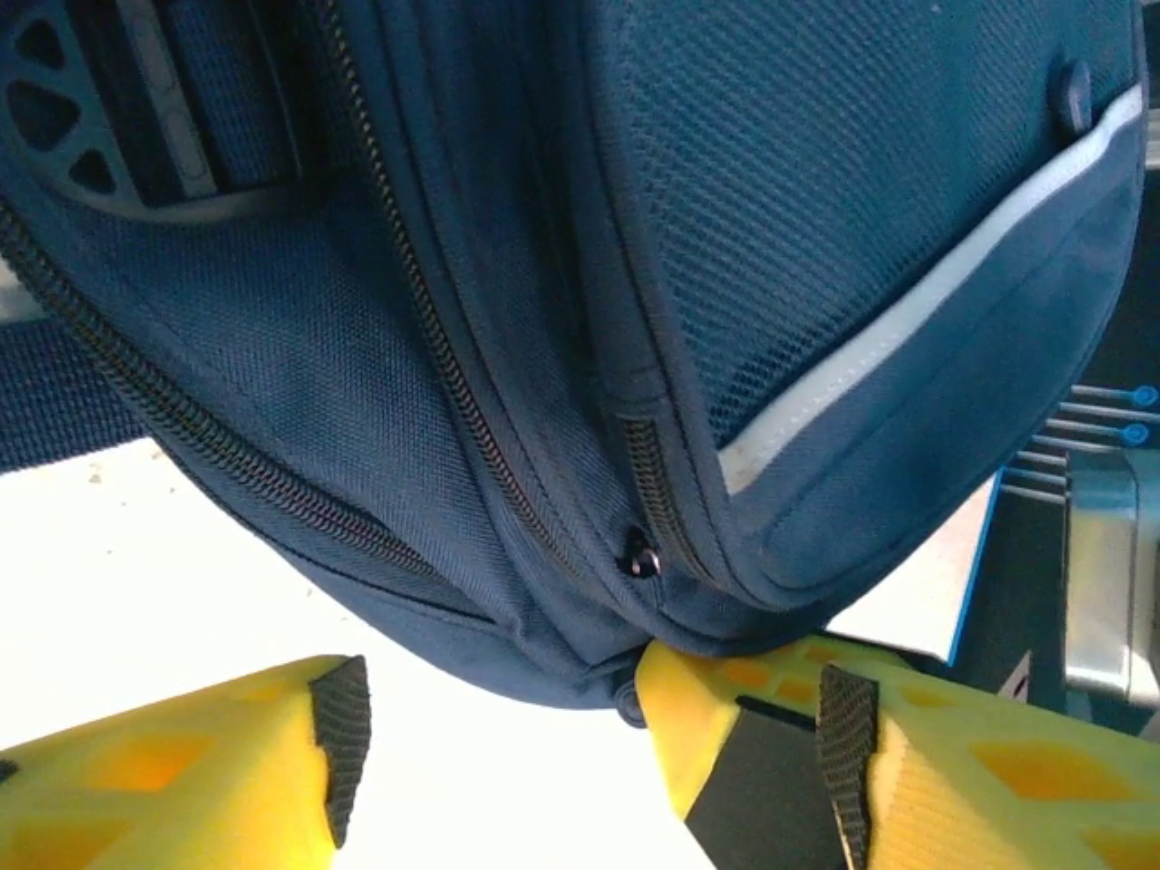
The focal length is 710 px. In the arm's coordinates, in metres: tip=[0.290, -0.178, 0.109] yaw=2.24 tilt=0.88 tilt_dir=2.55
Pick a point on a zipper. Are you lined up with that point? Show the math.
Zipper: at (550, 539)
Going straight down, the gripper lands at: (360, 572)
Error right in the image ≈ 0.025 m
Error up in the image ≈ 0.006 m
Image right, in the arm's axes = (cos(yaw), sin(yaw)) = (cos(2.24), sin(2.24)) = (-0.620, 0.784)
Image up, in the arm's axes = (-sin(yaw), cos(yaw)) = (-0.784, -0.620)
Move = error right × image right + error up × image up = 0.025 × (-0.620, 0.784) + 0.006 × (-0.784, -0.620) = (-0.020, 0.016) m
Goal = tip + move = (0.290, -0.178) + (-0.020, 0.016) = (0.270, -0.162) m
Distance to move = √((-0.020)² + 0.016²) = 0.026 m
Lined up (within 0.02 m)? 0.026 ≥ 0.02, so no
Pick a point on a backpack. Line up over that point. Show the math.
Backpack: at (396, 327)
Going straight down, the gripper lands at: (360, 572)
Error right in the image ≈ 0.005 m
Error up in the image ≈ 0.045 m
Image right, in the arm's axes = (cos(yaw), sin(yaw)) = (cos(2.24), sin(2.24)) = (-0.620, 0.784)
Image up, in the arm's axes = (-sin(yaw), cos(yaw)) = (-0.784, -0.620)
Move = error right × image right + error up × image up = 0.005 × (-0.620, 0.784) + 0.045 × (-0.784, -0.620) = (-0.038, -0.024) m
Goal = tip + move = (0.290, -0.178) + (-0.038, -0.024) = (0.252, -0.202) m
Distance to move = √((-0.038)² + (-0.024)²) = 0.045 m
Lined up to begin with (within 0.02 m)? 0.045 ≥ 0.02, so no
